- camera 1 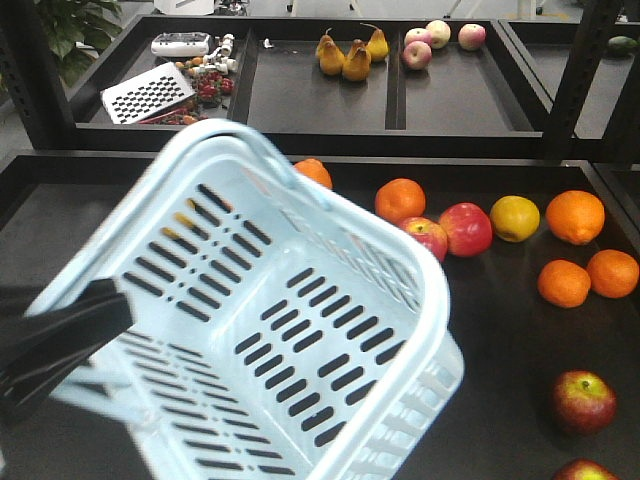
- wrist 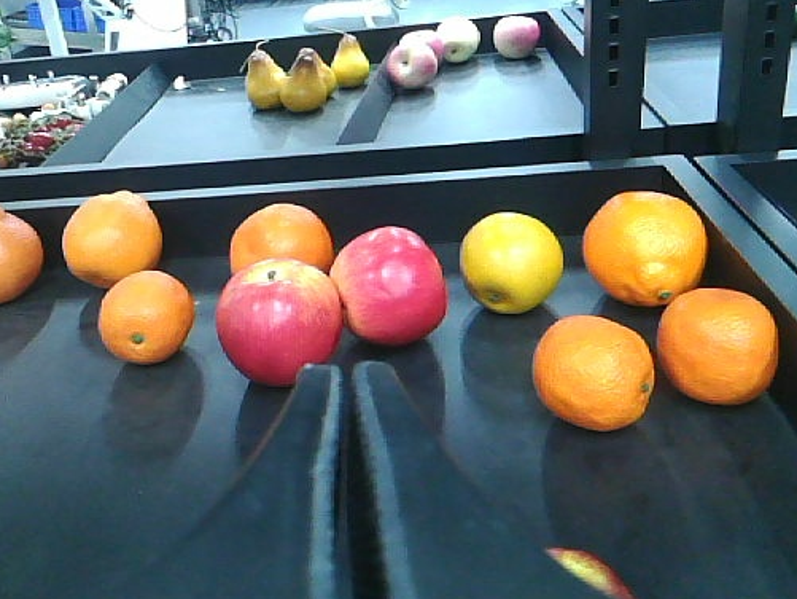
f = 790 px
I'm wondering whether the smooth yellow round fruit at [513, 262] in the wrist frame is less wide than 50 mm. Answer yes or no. No
